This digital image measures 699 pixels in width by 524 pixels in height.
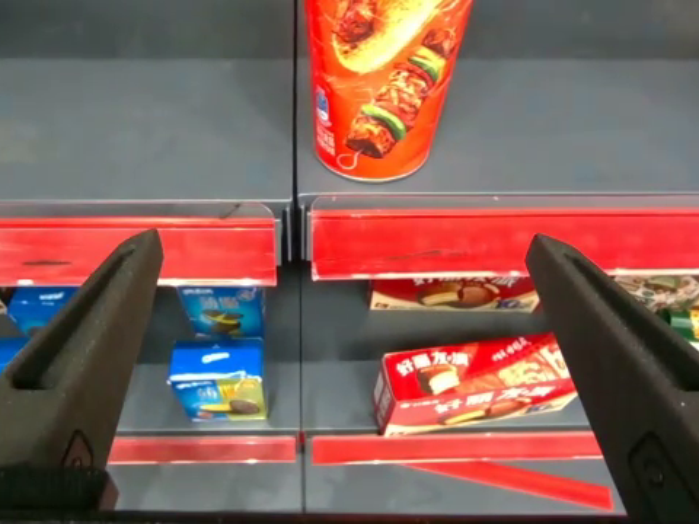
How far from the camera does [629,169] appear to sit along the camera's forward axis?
275mm

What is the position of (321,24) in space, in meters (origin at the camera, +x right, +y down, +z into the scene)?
(-0.012, -0.102, 0.201)

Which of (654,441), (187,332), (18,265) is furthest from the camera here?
(187,332)

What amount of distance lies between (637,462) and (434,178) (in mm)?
193

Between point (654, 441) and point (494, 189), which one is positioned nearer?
point (654, 441)

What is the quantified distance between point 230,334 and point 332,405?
151mm

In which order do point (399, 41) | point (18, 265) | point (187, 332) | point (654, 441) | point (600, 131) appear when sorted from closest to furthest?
1. point (654, 441)
2. point (399, 41)
3. point (18, 265)
4. point (600, 131)
5. point (187, 332)

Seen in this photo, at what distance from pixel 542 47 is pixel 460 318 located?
15.04 inches

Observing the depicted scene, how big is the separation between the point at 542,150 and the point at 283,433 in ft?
1.395

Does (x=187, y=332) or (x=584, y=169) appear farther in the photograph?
(x=187, y=332)

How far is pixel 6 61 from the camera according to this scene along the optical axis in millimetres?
325

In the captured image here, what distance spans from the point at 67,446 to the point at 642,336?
0.102m

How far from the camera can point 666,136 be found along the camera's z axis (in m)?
0.293

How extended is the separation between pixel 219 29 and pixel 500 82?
21.4 cm

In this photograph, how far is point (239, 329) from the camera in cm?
56.9

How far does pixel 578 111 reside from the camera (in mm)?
303

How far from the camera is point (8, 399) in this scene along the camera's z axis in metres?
0.068

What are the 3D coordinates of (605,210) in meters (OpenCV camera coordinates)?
(0.135, -0.028, 0.261)

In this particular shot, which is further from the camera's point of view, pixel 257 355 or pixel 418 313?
pixel 418 313

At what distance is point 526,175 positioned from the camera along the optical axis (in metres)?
0.268

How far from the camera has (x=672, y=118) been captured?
0.995 ft

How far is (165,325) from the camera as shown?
1.994 ft

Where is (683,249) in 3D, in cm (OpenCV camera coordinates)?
(18.4, -0.7, 27.4)
